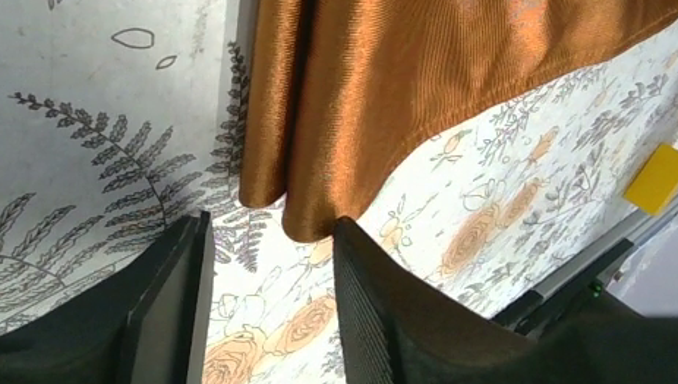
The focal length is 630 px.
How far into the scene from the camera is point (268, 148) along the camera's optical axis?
14.3cm

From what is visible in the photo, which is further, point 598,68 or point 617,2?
point 598,68

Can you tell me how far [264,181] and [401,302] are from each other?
0.064 metres

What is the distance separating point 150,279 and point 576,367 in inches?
2.99

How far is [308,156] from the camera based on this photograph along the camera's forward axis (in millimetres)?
147

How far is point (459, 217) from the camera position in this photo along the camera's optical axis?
0.277m

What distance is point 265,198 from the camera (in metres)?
0.152

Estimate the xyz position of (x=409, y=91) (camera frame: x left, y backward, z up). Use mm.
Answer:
(-19, -174, 28)

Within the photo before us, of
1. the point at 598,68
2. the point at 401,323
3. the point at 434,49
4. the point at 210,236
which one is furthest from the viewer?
the point at 598,68

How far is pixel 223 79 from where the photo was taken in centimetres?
12.8

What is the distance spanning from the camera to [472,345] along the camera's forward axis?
74mm

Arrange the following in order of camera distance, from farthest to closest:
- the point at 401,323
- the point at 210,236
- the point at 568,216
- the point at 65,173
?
1. the point at 568,216
2. the point at 210,236
3. the point at 65,173
4. the point at 401,323

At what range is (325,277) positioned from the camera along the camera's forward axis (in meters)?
0.217

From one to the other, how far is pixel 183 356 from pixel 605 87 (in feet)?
0.892

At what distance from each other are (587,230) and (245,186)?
1.310 feet

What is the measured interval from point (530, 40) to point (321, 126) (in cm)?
10.0

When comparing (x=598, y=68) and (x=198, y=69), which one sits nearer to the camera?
(x=198, y=69)

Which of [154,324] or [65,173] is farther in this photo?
[65,173]

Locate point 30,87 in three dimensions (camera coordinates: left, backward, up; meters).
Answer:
(0.050, -0.097, 0.017)

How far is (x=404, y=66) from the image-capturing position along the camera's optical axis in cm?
16.4

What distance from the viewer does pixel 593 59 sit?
255 mm

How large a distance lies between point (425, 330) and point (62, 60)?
0.070 meters

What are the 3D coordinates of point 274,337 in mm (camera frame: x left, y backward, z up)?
(22, -216, -49)
